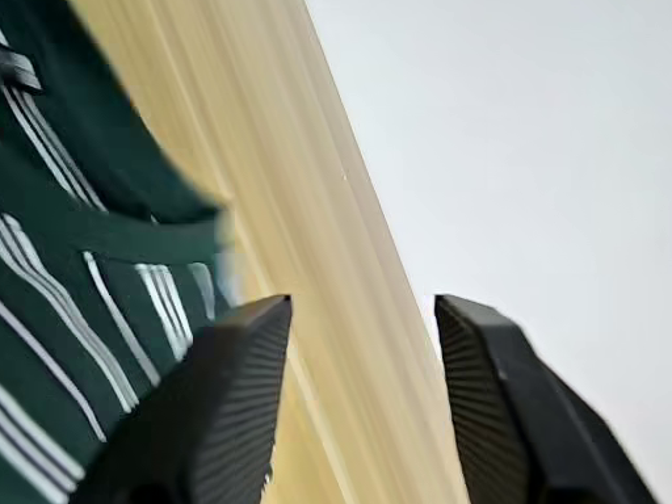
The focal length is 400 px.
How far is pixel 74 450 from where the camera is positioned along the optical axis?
156mm

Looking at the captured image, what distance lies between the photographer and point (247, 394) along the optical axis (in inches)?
2.80

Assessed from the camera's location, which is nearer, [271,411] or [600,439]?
[600,439]

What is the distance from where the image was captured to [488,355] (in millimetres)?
69

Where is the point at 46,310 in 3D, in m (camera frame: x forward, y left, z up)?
(0.165, 0.123, -0.025)

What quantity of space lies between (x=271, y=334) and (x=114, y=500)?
0.042m

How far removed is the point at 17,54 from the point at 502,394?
0.249m

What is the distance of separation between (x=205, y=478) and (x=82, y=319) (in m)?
0.159

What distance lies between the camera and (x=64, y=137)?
8.00 inches

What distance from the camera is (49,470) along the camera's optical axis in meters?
0.145

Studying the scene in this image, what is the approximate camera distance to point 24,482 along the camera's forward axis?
137 millimetres

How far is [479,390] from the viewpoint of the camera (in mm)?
71

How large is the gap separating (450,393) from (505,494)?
2.6 cm

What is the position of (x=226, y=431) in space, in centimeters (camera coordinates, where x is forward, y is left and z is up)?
(6.3, 1.8, -2.9)

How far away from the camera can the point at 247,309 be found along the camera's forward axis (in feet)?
0.291

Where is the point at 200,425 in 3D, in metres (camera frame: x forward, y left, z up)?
(0.058, 0.020, -0.026)

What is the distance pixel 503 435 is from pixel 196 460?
4.7 centimetres

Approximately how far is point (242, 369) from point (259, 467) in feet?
0.076

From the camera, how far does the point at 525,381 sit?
65 mm

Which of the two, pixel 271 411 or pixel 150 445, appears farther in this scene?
pixel 271 411
